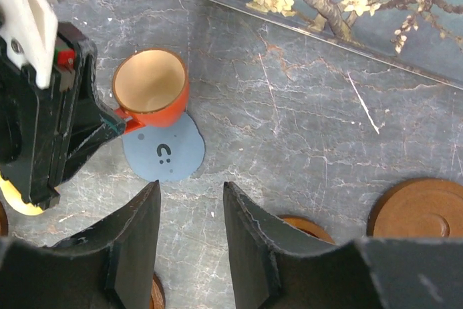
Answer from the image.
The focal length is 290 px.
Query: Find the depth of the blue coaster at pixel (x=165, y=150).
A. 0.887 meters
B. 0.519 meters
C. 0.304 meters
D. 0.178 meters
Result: C
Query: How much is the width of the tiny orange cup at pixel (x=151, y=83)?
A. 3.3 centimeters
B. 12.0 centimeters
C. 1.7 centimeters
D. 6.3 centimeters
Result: D
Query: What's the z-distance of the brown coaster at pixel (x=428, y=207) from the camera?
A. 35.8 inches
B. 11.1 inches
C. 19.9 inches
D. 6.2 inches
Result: B
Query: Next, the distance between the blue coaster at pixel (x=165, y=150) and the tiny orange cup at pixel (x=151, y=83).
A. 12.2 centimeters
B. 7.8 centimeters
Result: B
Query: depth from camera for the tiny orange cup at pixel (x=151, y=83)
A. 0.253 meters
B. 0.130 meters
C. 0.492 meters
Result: A
